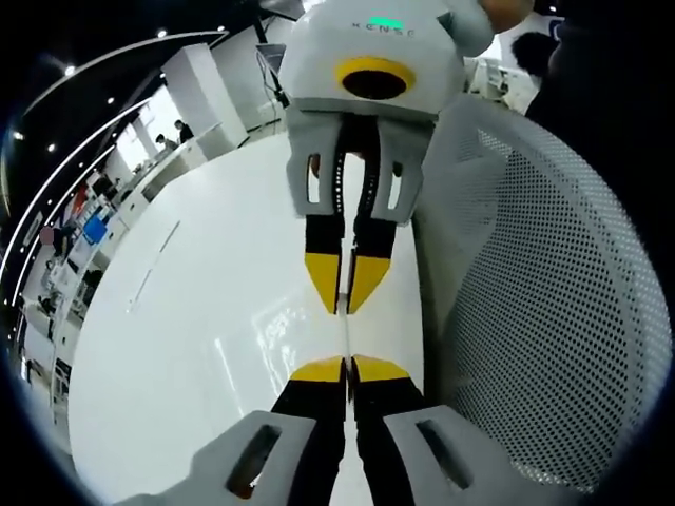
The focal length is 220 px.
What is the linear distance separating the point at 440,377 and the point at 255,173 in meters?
0.579

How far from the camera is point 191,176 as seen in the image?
30.78 inches

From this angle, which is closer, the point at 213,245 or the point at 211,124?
the point at 213,245

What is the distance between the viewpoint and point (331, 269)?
0.136m

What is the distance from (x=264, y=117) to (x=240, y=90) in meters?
0.919

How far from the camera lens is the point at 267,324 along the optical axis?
0.236 metres

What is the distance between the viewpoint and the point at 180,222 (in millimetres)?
493

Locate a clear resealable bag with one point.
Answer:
[346,335]

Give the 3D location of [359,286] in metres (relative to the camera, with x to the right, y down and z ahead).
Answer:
(0.010, 0.020, 0.140)

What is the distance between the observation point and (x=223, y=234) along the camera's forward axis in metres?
0.381

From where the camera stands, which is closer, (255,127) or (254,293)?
(254,293)

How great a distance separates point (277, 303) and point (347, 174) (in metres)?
0.264

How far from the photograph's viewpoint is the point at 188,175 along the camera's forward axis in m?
0.830

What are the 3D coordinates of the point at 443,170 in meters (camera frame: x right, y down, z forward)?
(0.116, -0.098, 0.229)

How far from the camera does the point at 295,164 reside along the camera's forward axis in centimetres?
11.3

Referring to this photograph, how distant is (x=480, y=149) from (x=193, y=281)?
0.443 metres

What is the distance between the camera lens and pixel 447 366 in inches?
6.41

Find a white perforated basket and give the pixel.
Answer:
(548,306)

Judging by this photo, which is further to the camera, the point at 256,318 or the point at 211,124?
the point at 211,124

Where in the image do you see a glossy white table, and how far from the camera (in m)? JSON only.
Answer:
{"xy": [200, 337], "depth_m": 0.243}
